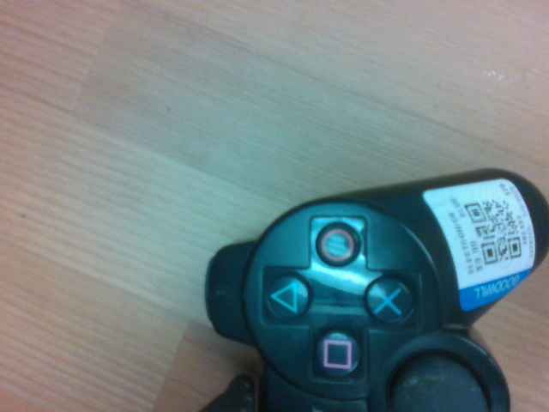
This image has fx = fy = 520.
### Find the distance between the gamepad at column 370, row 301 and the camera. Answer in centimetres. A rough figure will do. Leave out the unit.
12

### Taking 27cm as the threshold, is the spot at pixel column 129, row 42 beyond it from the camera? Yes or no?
No

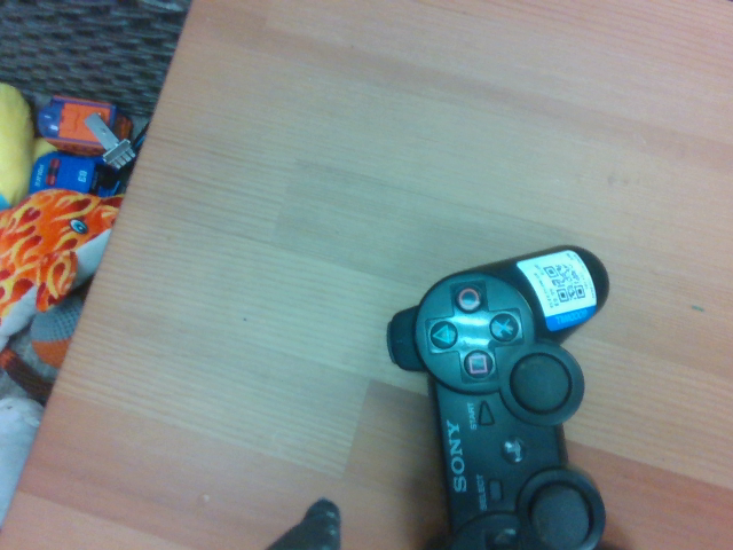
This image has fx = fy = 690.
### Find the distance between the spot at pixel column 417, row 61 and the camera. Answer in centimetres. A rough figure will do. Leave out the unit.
33

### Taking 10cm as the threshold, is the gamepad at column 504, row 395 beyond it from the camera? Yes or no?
Yes

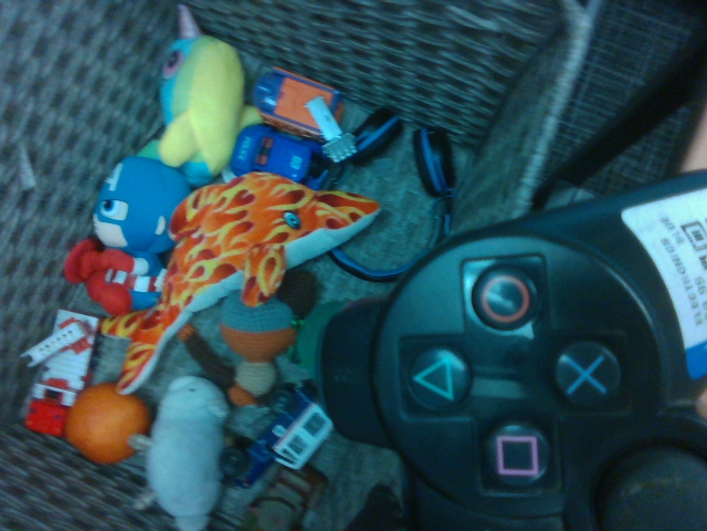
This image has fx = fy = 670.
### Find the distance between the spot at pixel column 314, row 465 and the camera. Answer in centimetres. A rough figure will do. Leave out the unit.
68

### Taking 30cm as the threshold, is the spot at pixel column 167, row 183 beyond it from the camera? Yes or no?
Yes

